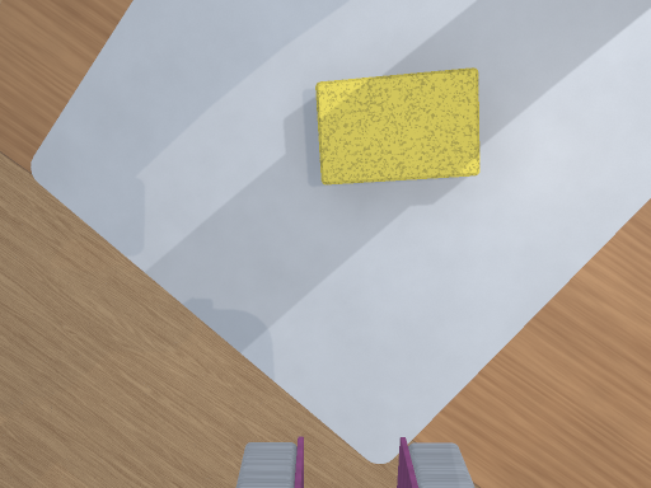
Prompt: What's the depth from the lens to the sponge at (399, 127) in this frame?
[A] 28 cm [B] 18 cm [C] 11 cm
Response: A

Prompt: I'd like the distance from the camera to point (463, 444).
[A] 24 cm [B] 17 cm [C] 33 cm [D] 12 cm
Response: C

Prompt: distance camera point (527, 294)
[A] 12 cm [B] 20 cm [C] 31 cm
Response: C

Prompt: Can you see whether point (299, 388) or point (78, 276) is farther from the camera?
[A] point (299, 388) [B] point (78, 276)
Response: B

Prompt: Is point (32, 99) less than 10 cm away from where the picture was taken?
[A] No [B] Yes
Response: A

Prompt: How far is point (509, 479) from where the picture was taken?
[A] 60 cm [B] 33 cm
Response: B

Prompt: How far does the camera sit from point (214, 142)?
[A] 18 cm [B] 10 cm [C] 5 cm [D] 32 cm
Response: D

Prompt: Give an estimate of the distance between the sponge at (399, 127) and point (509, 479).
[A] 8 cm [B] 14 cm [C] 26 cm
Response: C

